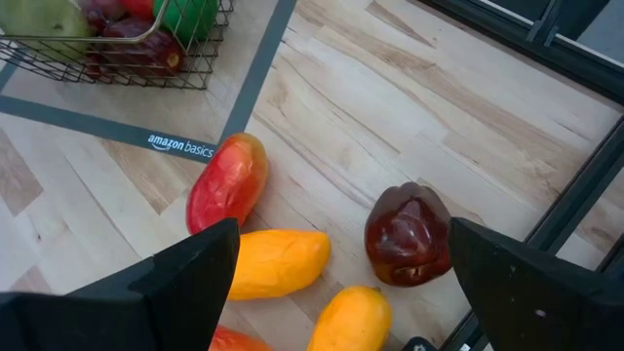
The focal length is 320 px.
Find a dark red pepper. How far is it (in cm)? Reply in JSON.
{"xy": [406, 235], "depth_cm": 23.9}
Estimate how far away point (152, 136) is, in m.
0.392
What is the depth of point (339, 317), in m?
0.252
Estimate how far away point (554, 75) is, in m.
0.332
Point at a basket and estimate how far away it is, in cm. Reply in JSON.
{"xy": [107, 63], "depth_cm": 39.8}
